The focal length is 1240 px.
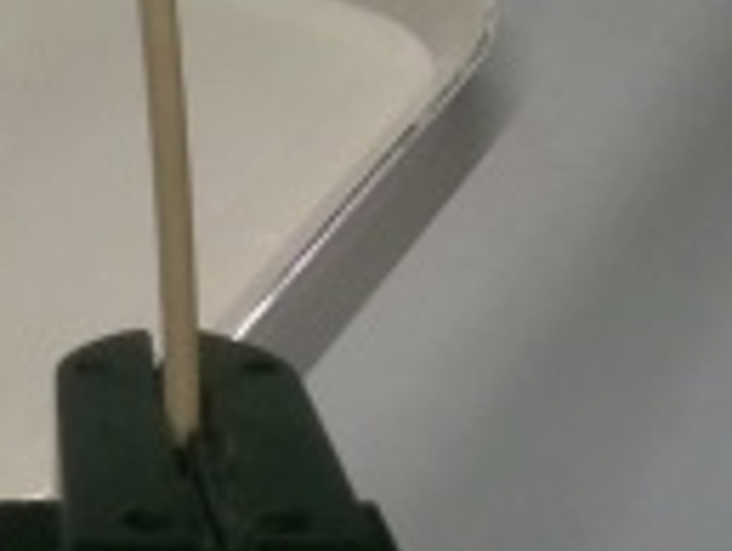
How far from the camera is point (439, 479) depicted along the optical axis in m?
0.19

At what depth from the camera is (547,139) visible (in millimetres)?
241

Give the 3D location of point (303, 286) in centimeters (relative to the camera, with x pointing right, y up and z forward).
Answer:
(-1.1, -0.2, 20.5)

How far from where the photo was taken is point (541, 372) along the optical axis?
0.21 meters

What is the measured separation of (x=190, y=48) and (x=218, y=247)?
5.4 centimetres

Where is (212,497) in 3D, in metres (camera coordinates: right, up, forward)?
(-0.011, -0.015, 0.086)

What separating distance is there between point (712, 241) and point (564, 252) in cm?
2.3

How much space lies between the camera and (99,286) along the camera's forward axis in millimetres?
212

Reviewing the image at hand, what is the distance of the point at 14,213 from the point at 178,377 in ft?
0.45

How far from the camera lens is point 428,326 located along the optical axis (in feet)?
0.69

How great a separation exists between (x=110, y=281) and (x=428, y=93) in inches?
2.82

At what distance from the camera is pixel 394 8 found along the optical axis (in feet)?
0.84

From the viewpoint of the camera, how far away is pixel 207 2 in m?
0.26

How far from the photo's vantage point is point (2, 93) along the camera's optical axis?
0.24 metres

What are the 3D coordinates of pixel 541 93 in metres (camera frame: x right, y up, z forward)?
(0.030, 0.033, 0.248)

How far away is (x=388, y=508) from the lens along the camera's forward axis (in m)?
0.19

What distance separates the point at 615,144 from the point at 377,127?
0.04 m
